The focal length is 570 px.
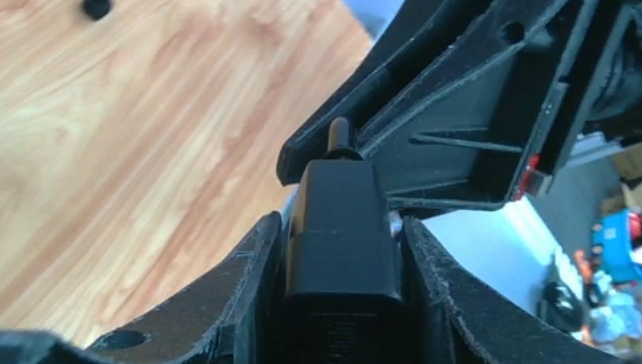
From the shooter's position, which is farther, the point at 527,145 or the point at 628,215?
the point at 628,215

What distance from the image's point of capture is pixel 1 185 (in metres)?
0.346

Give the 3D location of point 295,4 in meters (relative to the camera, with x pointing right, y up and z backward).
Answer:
(-0.028, 0.194, -0.622)

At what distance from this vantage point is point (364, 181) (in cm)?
12.8

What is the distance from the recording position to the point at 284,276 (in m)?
0.116

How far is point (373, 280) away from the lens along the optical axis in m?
0.098

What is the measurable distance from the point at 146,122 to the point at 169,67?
59 millimetres

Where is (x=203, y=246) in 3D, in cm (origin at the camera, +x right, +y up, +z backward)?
(-8.7, -4.8, -43.7)

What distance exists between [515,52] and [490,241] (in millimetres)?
632

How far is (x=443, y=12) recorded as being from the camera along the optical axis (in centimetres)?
19.4

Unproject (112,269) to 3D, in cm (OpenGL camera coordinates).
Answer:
(-13.5, -5.6, -38.1)

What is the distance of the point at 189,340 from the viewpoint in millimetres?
74

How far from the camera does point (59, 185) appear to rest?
1.219ft

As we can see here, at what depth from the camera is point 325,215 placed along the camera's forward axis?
0.116m

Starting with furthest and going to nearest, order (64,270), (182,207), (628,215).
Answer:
(628,215), (182,207), (64,270)

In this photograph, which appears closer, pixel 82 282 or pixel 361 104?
pixel 361 104

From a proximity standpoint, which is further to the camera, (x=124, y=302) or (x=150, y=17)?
(x=150, y=17)

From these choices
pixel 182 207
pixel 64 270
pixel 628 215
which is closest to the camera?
pixel 64 270

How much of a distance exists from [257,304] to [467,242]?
657mm

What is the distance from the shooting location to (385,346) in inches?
3.90

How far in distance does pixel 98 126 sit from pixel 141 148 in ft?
0.110

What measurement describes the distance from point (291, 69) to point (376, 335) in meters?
0.504

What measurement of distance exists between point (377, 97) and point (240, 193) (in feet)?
1.000
